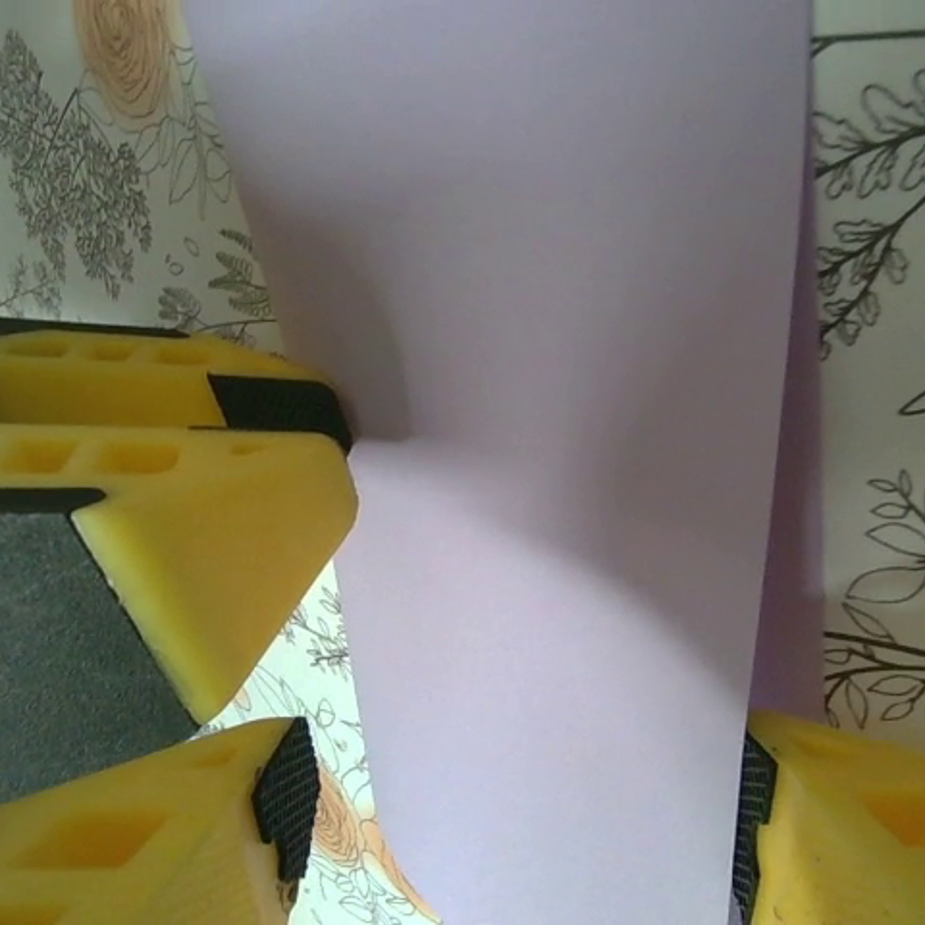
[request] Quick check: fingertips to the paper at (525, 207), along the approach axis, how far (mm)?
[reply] 35 mm.
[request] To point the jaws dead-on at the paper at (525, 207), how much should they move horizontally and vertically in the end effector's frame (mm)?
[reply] 2 mm right, 60 mm up.
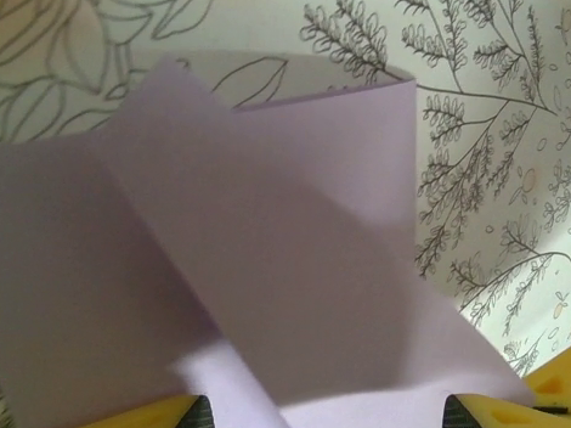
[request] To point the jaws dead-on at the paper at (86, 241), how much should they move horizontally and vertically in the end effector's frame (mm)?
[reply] 38 mm left, 40 mm up.
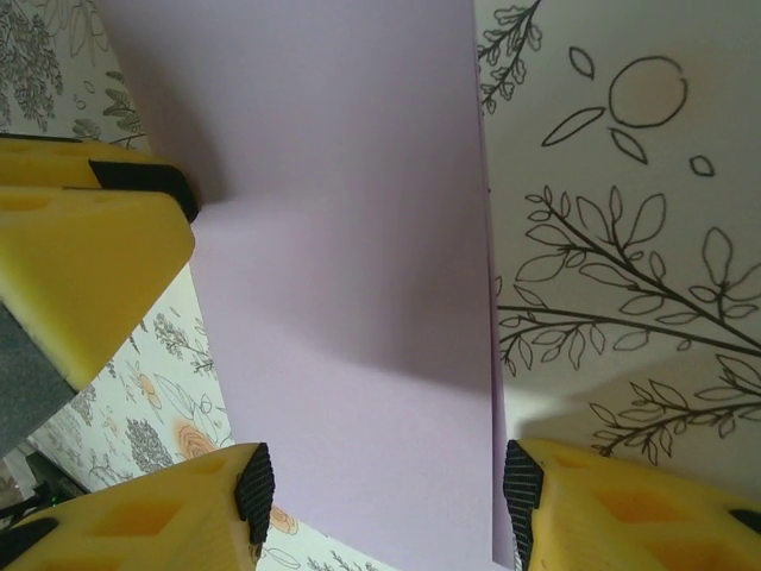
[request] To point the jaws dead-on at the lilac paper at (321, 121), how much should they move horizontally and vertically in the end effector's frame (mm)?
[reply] 14 mm left, 62 mm up.
